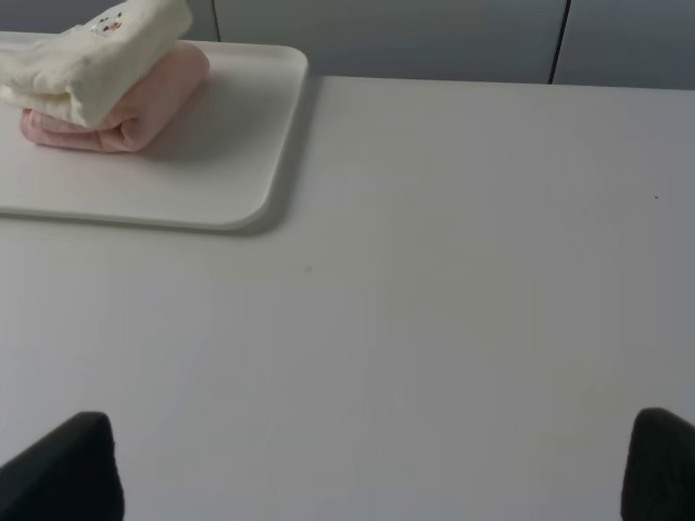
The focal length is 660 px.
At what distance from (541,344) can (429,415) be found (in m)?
0.09

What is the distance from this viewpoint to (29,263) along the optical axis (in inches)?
18.61

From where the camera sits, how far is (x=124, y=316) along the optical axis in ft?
1.46

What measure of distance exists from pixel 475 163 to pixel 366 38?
0.24 metres

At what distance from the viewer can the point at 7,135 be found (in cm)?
56.2

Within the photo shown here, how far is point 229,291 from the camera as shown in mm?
459

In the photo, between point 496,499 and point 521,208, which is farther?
point 521,208

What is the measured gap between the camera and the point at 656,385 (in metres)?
0.42

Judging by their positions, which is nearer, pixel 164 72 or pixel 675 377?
pixel 675 377

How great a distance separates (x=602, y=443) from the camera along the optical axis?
0.39m

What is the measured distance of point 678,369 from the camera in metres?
0.42

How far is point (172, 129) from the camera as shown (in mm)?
571

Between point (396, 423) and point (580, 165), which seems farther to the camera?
point (580, 165)

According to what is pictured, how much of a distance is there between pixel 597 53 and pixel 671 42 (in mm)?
68

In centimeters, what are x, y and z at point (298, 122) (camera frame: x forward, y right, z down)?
(57.4, -4.5, -12.2)

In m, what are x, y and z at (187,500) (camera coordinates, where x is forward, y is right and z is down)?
(0.368, -0.090, 0.131)

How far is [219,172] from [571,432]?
1.076 feet

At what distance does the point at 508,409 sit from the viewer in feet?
1.33

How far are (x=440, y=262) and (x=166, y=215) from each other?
0.692 feet

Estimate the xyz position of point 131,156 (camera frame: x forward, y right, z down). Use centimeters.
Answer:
(54.9, -18.0, -8.8)

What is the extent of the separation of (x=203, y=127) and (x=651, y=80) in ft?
1.50
